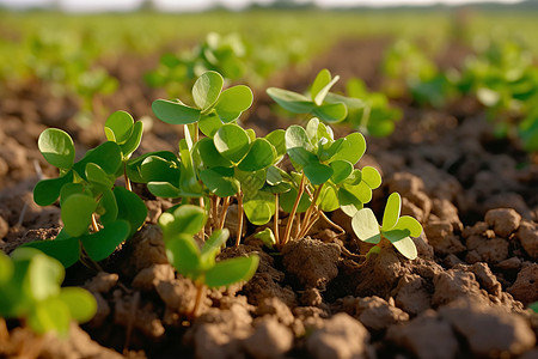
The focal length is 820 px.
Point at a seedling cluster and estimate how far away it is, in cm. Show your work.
Position in the image: (215, 186)
Opposite edges: (36, 196), (377, 171)
Span in the image = √((377 - 36)² + (196 - 171)²) = 342 px
Actual span ≈ 14.2 cm
Distance = focal length · actual span / span in the image = 820 · 14.2 / 342 = 34.0 cm
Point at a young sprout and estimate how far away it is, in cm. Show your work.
Position in the image: (86, 200)
Opposite edges: (65, 132), (102, 259)
Span in the image = √((102 - 65)² + (259 - 132)²) = 132 px
Actual span ≈ 5.4 cm
Distance = focal length · actual span / span in the image = 820 · 5.4 / 132 = 33.5 cm
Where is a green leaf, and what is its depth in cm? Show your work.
Position in the image: (59, 249)
Opposite edges: (24, 244), (79, 254)
Span in the image = √((79 - 24)² + (254 - 244)²) = 56 px
Actual span ≈ 2.2 cm
Distance = focal length · actual span / span in the image = 820 · 2.2 / 56 = 32.2 cm
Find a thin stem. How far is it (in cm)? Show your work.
Position in the image: (293, 212)
Opposite edges: (282, 247), (304, 175)
Span in the image = √((304 - 282)² + (247 - 175)²) = 75 px
Actual span ≈ 3.3 cm
Distance = focal length · actual span / span in the image = 820 · 3.3 / 75 = 36.1 cm
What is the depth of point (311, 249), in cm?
36.1
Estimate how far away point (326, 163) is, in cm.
34.3
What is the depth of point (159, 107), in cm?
34.4
